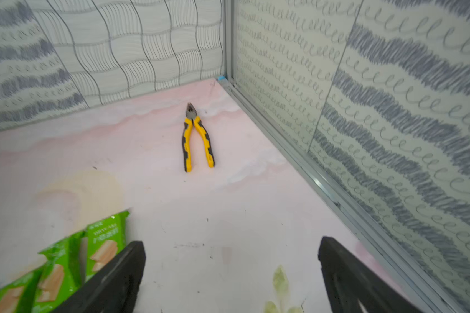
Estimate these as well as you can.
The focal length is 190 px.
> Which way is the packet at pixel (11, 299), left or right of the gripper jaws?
left
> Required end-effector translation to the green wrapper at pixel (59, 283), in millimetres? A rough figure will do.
left 181 mm / down 124 mm / forward 51 mm
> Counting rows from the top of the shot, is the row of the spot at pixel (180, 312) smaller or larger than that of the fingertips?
larger
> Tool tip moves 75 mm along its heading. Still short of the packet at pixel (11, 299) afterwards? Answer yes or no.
no
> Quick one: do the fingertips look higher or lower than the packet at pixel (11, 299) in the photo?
higher
